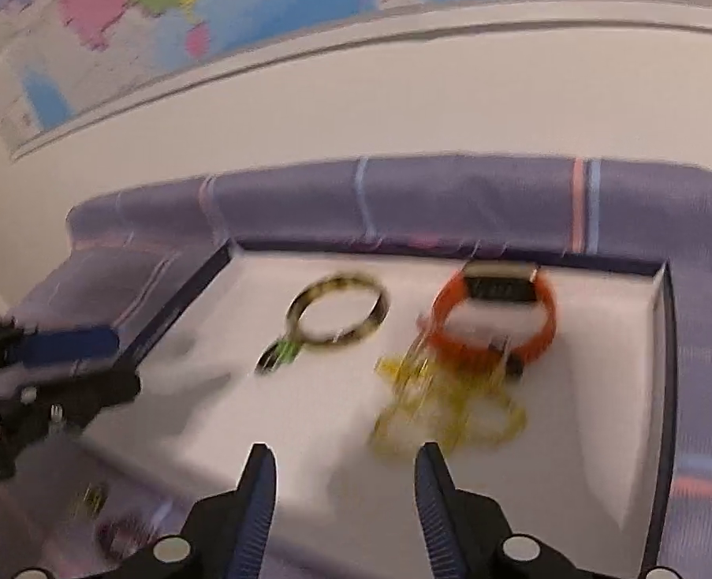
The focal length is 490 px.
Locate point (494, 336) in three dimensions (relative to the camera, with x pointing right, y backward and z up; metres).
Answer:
(0.073, -0.247, -0.024)

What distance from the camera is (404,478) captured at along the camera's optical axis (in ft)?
0.65

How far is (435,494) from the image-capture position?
96 millimetres

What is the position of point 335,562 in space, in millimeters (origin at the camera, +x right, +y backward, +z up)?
(-8, -172, -109)

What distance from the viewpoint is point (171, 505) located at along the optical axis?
0.22m

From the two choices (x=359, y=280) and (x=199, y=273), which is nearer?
(x=359, y=280)

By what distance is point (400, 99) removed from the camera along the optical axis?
1.100 ft

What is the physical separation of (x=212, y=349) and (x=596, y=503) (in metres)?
0.25

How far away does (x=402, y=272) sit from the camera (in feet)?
0.98

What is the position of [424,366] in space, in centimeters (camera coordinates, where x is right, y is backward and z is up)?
(3.5, -24.5, -3.9)

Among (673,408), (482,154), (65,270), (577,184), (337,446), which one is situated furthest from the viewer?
(65,270)

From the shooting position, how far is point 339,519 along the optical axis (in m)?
0.19

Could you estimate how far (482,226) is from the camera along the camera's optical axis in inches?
13.24

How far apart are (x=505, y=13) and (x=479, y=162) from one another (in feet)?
0.35

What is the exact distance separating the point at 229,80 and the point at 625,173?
32.3 cm

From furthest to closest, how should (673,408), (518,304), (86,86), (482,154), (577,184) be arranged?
1. (86,86)
2. (482,154)
3. (577,184)
4. (518,304)
5. (673,408)

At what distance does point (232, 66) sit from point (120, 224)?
0.28m

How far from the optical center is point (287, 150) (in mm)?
412

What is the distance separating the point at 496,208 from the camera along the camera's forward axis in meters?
0.33

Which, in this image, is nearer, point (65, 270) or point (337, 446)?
point (337, 446)

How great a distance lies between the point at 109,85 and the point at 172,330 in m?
0.32

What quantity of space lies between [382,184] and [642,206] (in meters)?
0.19

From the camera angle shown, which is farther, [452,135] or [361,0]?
[452,135]
